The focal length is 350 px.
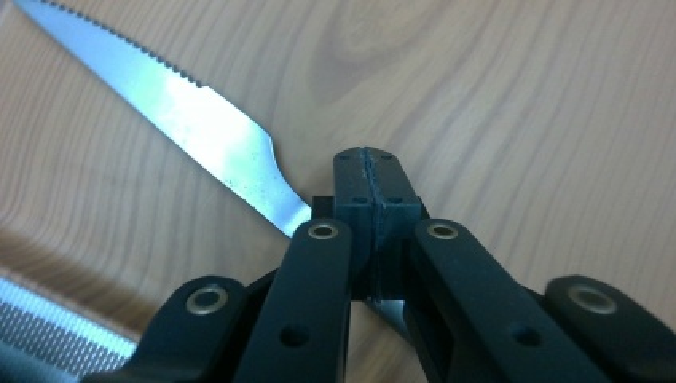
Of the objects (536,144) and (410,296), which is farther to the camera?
(536,144)

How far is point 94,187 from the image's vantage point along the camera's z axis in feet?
0.362

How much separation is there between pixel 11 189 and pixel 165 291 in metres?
0.059

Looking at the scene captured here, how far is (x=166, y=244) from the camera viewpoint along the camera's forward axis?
0.109m

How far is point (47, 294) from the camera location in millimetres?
100

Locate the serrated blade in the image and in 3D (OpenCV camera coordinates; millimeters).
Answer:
(198, 120), at (-45, -23, 112)

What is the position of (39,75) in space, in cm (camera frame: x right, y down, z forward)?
(-9.9, -3.8, 11.4)

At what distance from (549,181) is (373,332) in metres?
0.076

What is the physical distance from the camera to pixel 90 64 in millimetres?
114

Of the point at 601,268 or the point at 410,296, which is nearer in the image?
the point at 410,296

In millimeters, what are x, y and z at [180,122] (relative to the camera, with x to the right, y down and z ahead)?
(-51, -23, 112)

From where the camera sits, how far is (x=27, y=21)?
0.380 feet

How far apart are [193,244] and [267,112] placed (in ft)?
0.159

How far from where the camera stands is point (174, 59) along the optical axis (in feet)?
0.378

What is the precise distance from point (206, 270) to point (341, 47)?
85 millimetres

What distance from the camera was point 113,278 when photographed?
0.107 metres

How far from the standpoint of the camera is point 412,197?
81 millimetres
